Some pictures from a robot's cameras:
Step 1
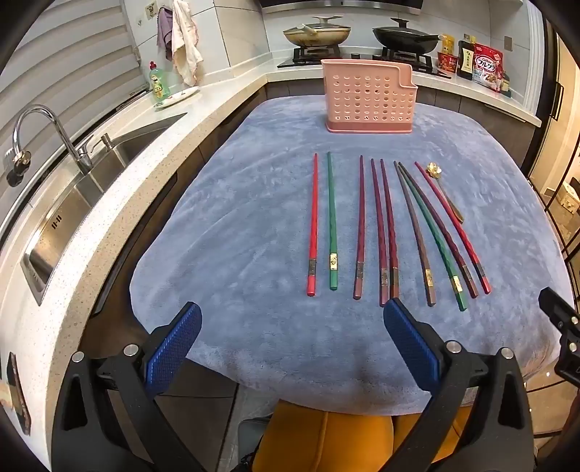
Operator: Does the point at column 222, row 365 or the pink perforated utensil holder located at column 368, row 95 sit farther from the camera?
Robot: The pink perforated utensil holder located at column 368, row 95.
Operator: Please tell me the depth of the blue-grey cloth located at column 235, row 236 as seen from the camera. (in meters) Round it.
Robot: 0.27 m.
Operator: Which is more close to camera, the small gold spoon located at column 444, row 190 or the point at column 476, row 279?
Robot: The point at column 476, row 279.
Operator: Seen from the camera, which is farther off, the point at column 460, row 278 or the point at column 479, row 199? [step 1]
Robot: The point at column 479, row 199.
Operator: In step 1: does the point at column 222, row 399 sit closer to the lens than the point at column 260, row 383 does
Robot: No.
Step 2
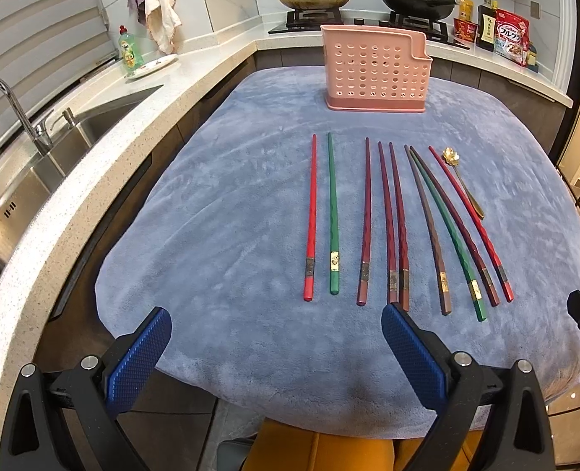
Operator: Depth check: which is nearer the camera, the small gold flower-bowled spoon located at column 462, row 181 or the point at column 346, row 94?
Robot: The small gold flower-bowled spoon located at column 462, row 181.
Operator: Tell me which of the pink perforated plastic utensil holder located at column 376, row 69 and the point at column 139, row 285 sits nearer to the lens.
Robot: The point at column 139, row 285.
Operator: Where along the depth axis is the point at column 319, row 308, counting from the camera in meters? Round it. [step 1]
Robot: 0.20 m.
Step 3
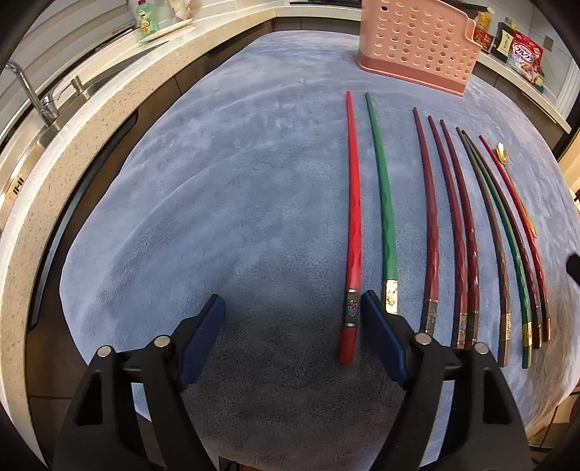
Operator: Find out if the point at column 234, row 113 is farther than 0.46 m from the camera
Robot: No.
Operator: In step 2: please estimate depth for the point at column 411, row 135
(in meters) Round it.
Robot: 0.34 m.
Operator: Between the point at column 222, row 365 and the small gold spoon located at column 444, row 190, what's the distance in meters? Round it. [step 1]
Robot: 0.37 m.
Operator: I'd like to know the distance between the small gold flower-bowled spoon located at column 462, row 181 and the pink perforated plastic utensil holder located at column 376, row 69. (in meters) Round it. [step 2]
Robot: 0.22 m.
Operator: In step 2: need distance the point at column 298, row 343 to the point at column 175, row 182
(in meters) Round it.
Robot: 0.26 m.
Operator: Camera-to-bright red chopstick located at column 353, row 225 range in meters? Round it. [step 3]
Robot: 0.13 m.
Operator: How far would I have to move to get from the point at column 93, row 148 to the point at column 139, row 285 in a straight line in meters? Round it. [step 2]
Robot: 0.29 m.
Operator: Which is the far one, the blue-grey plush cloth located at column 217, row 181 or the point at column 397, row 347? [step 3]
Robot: The blue-grey plush cloth located at column 217, row 181.
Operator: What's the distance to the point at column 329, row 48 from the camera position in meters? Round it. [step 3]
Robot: 0.28 m.
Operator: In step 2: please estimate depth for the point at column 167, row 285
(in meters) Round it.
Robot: 0.23 m.
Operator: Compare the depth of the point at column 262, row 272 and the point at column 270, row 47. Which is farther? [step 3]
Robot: The point at column 270, row 47.
